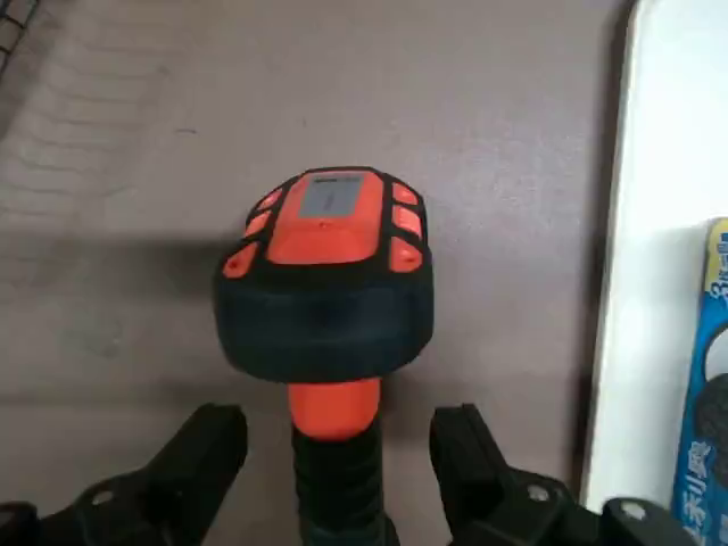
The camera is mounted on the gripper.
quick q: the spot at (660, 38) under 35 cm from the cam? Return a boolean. true
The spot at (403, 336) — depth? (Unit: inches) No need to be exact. 5 in
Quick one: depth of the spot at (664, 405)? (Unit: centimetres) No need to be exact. 21 cm
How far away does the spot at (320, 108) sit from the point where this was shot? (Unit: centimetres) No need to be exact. 20 cm
